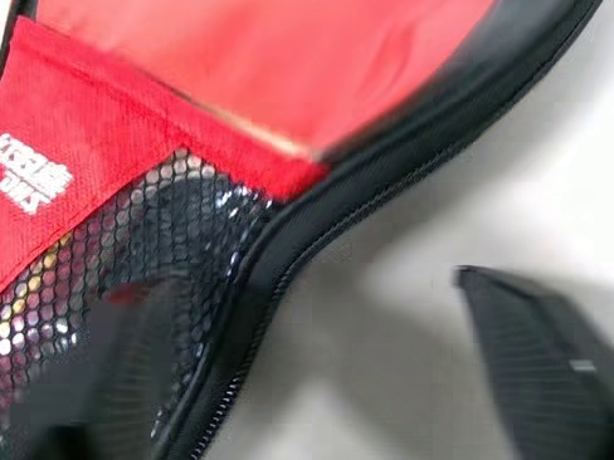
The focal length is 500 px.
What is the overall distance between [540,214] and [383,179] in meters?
0.038

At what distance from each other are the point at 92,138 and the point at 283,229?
0.060 m

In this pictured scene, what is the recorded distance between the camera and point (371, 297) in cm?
12.0

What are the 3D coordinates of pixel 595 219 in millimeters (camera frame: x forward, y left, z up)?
(111, -62, 2)

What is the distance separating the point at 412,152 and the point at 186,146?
0.174 feet

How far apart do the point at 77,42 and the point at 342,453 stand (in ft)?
0.434

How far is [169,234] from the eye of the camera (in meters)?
0.114

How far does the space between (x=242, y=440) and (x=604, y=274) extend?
0.296ft

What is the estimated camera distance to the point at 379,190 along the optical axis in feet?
0.346

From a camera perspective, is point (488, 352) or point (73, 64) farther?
point (73, 64)

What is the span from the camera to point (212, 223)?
0.366 ft

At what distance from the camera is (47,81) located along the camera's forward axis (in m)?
0.137

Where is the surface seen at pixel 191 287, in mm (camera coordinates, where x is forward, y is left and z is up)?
(107, 25, -13)

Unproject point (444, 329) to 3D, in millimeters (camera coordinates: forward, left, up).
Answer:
(115, -31, -23)

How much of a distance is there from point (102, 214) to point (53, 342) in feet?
0.110

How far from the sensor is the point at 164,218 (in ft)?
0.379

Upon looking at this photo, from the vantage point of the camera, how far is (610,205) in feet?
0.364

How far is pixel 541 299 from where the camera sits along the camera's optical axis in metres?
0.085

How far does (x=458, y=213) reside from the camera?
11.8 cm
